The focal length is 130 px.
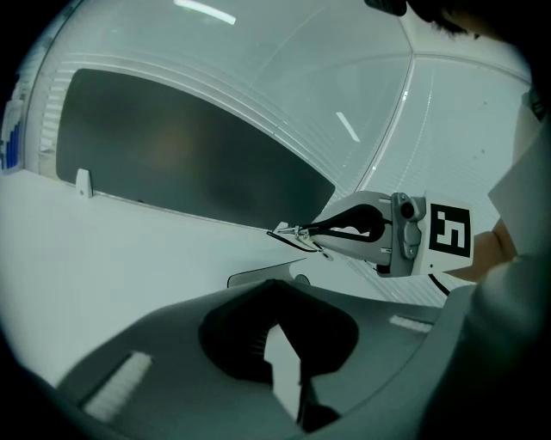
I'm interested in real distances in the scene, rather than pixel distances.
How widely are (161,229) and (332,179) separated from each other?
558mm

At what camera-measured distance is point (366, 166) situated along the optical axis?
1.773 ft

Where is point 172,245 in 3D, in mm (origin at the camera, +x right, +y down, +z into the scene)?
(-185, 48, 193)

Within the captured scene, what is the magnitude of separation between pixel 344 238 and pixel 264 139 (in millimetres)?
251

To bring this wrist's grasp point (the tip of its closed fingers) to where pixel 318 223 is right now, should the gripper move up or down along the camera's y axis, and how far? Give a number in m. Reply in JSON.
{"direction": "up", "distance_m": 0.048}

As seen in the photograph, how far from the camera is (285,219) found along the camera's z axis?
0.420m

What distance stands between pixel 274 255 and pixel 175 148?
32.7 cm

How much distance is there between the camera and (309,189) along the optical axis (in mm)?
398

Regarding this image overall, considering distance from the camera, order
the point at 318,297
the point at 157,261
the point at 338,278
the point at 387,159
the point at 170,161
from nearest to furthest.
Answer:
the point at 318,297, the point at 157,261, the point at 170,161, the point at 338,278, the point at 387,159

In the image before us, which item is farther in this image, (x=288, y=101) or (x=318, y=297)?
(x=288, y=101)

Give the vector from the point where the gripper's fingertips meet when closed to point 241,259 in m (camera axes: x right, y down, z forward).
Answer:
(-0.081, 0.034, 0.151)

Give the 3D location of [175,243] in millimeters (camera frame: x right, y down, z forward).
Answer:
(-184, 46, 200)

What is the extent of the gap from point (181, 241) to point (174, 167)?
5.68 inches

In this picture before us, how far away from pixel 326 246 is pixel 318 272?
0.843 feet

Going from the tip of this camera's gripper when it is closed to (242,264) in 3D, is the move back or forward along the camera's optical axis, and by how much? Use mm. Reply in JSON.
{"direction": "forward", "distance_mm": 142}

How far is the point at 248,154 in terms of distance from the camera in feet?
0.854

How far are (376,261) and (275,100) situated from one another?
372 millimetres

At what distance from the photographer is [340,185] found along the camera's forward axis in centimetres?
52.9

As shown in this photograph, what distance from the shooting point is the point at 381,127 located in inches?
18.00

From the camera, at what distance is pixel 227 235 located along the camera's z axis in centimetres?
30.2

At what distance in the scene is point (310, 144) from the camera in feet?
1.165

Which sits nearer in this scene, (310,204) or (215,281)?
(215,281)

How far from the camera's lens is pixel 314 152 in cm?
37.8

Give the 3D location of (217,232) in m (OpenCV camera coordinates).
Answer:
(-0.139, 0.033, 0.290)

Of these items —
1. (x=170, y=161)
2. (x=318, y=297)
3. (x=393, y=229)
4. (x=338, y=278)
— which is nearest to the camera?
(x=318, y=297)

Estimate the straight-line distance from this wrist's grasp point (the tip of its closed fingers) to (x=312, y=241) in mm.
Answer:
69
